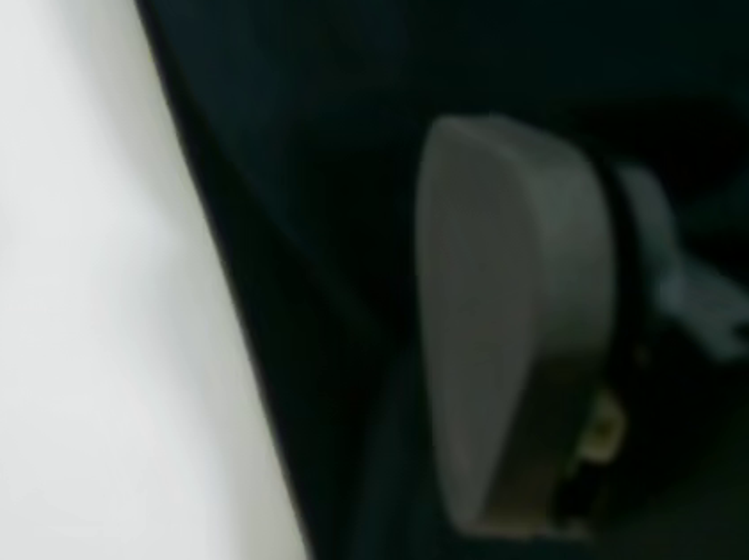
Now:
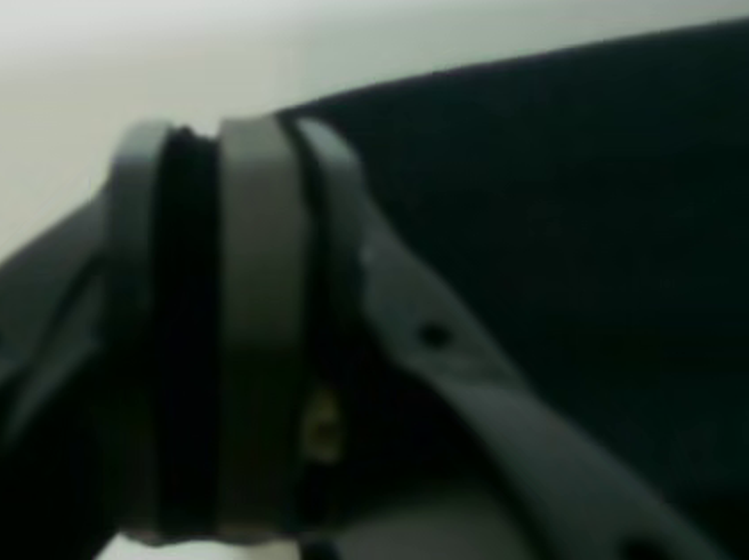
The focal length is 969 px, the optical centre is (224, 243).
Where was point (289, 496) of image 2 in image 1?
on the gripper
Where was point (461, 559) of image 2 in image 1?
on the gripper
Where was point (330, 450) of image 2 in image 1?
on the gripper
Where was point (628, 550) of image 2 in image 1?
on the gripper
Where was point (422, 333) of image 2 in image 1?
on the gripper
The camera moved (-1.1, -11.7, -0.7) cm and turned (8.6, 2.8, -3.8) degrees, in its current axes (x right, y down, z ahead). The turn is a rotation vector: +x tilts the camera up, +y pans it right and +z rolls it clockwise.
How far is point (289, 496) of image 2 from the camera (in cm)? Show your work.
Same point in image 1: it moves with the camera, so can't triangulate
Depth ≈ 9.8 cm
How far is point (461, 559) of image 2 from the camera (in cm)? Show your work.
Same point in image 1: it moves with the camera, so can't triangulate
Depth ≈ 7.6 cm
